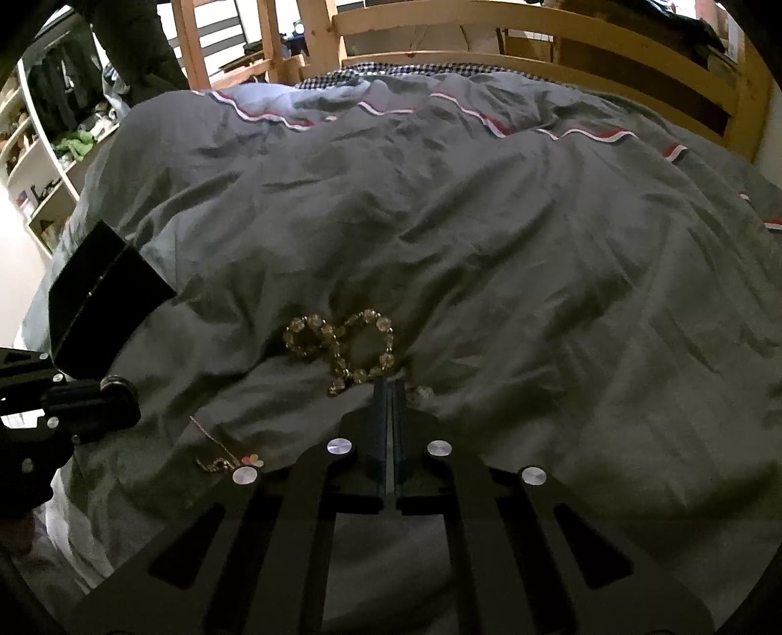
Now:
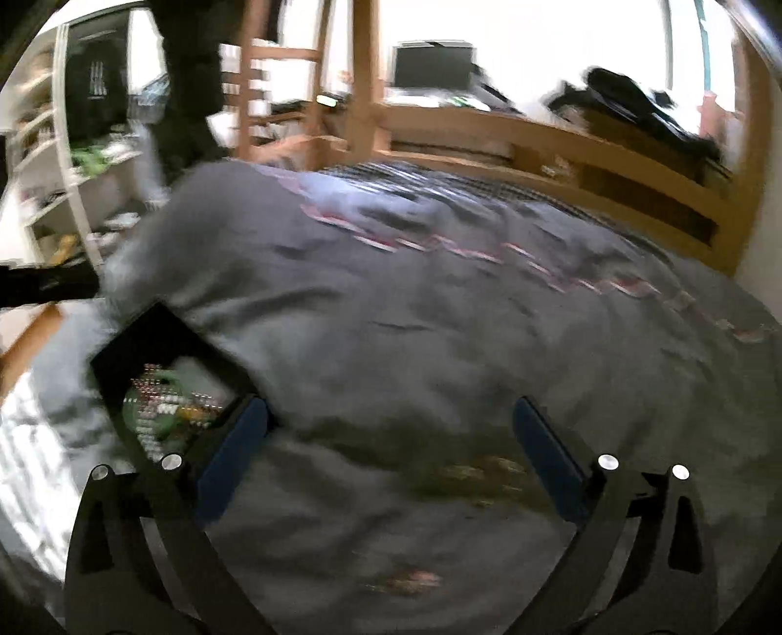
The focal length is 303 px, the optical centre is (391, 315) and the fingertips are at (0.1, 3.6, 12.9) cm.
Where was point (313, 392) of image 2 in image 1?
[194, 258]
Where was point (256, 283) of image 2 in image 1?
[178, 185]
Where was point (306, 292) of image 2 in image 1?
[217, 181]
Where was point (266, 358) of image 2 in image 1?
[170, 242]
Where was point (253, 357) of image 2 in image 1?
[161, 243]
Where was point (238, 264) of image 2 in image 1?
[166, 173]
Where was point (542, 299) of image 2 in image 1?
[462, 136]
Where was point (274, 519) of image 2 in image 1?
[137, 380]
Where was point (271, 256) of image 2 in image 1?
[194, 160]
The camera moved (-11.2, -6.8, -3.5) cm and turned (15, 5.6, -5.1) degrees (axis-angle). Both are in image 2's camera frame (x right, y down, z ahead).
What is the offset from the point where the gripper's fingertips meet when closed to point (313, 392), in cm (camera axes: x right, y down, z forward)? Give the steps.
In image 1: (194, 258)
Lens distortion: too large to triangulate
Depth by eye ≈ 22.4 cm
Right of the camera ≈ -6.1 cm
Down from the camera ≈ 6.0 cm
Offset = (right, down, depth) - fingertips = (-6.1, 6.0, 22.4) - (0.1, 3.6, 12.9) = (-6.2, 2.4, 9.5) cm
Would closing now pinch that exact spot? no
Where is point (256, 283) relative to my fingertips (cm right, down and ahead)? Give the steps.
In image 1: (178, 185)
Lens distortion: too large to triangulate
Depth by eye ≈ 30.8 cm
Right of the camera ≈ -14.8 cm
Down from the camera ≈ -3.6 cm
Offset = (right, down, depth) - fingertips = (-14.8, -3.6, 30.8) - (0.1, 3.6, 12.9) = (-14.9, -7.2, 17.9) cm
Would closing now pinch that exact spot? no
